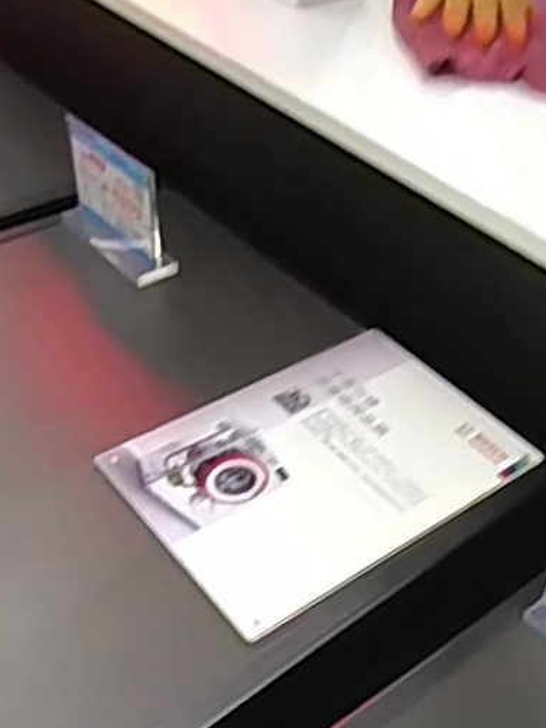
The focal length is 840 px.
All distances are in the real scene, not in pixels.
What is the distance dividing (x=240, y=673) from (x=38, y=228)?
1.902 feet

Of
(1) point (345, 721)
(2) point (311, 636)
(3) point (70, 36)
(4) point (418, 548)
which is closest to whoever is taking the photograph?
(1) point (345, 721)

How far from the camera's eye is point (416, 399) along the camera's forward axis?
2.412 feet

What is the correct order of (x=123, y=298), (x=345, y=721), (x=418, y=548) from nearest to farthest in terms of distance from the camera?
(x=345, y=721) < (x=418, y=548) < (x=123, y=298)

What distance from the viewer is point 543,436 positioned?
3.002 ft

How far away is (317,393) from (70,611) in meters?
0.28

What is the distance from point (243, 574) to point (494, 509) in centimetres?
20.9

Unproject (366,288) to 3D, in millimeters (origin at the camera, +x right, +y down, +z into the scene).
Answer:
(103, -81, 941)

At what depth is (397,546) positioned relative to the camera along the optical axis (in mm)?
617

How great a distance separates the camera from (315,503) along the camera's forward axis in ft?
2.10

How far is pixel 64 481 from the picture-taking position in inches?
26.81

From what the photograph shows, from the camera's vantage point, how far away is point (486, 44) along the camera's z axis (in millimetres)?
788

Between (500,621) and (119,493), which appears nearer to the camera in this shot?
(500,621)

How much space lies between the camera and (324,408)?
0.72 meters

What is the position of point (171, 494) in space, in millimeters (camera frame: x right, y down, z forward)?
(-78, 101, 645)

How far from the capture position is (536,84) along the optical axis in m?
0.75

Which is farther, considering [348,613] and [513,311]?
[513,311]

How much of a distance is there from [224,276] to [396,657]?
18.69 inches

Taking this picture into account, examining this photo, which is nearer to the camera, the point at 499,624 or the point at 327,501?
the point at 499,624

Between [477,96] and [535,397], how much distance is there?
1.072 ft

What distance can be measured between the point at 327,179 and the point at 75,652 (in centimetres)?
52.7

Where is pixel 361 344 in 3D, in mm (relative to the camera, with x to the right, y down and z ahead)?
(83, -17, 792)

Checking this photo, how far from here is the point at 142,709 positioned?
51.3cm
